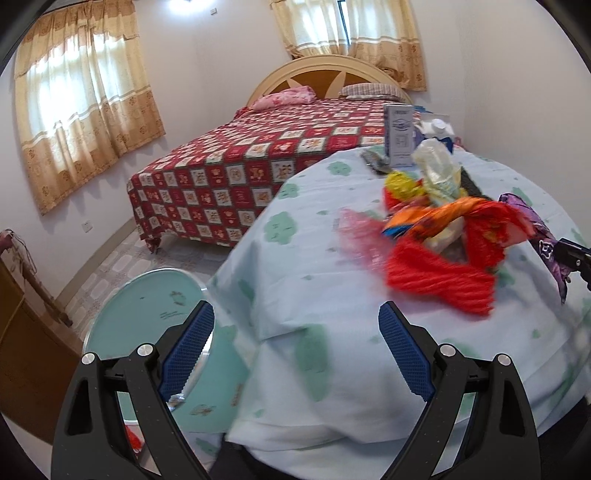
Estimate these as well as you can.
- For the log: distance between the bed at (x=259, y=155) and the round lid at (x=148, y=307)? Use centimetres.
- about 58.2 cm
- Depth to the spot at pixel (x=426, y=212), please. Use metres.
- about 0.178 m
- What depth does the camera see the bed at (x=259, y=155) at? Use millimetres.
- about 713 mm
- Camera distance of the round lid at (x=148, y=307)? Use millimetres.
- about 300 mm
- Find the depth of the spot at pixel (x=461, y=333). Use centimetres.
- about 13.4 cm
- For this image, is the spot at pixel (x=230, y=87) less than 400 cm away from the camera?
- yes
